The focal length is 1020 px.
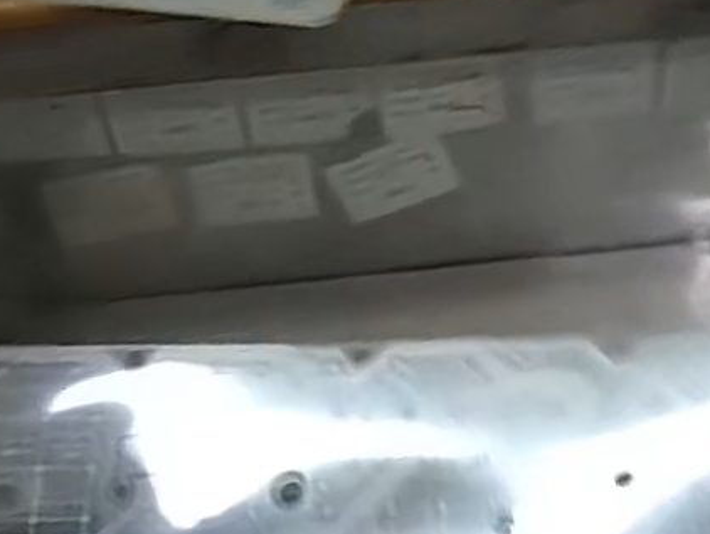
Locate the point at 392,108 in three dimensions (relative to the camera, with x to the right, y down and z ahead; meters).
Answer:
(0.019, -0.075, 0.492)

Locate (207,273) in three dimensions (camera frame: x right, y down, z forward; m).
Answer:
(-0.079, 0.004, 0.575)

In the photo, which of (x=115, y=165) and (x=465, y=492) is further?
(x=115, y=165)

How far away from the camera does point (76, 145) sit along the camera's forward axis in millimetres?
505

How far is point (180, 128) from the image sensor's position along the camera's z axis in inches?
19.58

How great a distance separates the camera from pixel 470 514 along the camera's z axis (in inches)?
14.66

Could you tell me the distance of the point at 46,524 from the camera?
0.402m

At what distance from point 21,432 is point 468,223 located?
0.237 meters

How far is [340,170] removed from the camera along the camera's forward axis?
20.18 inches

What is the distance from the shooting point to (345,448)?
39.5 centimetres

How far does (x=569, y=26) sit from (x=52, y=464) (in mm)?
254

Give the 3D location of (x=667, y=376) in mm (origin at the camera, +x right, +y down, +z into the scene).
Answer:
(121, 42, 383)

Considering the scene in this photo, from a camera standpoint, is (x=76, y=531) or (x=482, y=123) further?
(x=482, y=123)

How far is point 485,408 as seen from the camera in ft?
1.284

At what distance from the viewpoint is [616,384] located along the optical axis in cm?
38.6

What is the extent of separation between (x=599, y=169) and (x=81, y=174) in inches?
10.08

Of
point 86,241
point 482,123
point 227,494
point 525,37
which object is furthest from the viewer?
point 86,241

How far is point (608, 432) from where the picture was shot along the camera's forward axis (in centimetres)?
37.8

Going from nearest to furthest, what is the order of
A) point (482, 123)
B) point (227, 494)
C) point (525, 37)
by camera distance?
point (525, 37) → point (227, 494) → point (482, 123)

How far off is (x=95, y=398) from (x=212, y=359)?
0.047m

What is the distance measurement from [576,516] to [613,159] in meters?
0.212

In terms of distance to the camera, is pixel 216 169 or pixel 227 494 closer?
pixel 227 494

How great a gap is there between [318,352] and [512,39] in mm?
147
